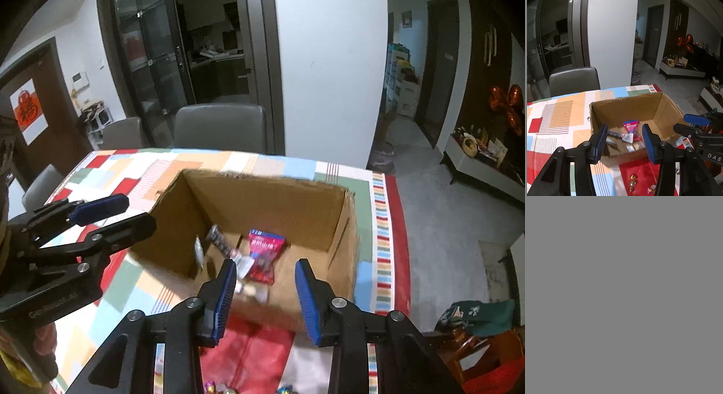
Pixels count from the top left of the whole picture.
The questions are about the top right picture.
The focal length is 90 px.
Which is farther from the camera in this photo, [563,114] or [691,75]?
[691,75]

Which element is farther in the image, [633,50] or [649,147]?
[633,50]

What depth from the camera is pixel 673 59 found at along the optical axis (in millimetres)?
2105

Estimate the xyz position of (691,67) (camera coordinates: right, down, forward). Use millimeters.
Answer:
(2076, -995, 2241)

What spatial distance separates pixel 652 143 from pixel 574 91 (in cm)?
59.8

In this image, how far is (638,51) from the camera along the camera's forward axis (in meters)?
3.180

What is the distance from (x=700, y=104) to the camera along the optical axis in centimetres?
158.6

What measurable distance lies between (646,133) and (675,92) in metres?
2.076

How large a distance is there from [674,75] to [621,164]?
2632 mm

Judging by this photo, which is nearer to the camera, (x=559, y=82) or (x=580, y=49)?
(x=559, y=82)

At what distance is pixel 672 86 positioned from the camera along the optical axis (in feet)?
6.641

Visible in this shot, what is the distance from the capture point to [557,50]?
2.223 metres

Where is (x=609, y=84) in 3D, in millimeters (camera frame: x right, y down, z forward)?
(-251, -215, 1447)

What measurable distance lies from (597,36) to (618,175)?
1.262 meters

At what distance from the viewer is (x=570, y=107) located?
0.415m

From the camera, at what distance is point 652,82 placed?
207.5 centimetres

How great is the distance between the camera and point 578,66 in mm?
1293

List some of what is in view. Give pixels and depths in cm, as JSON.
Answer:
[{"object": "patchwork cloth", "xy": [550, 120], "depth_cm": 34.1}, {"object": "dark snack bar", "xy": [614, 133], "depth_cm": 29.8}, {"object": "open cardboard box", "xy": [626, 108], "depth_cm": 28.5}, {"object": "red snack packet", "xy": [632, 128], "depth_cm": 31.6}]
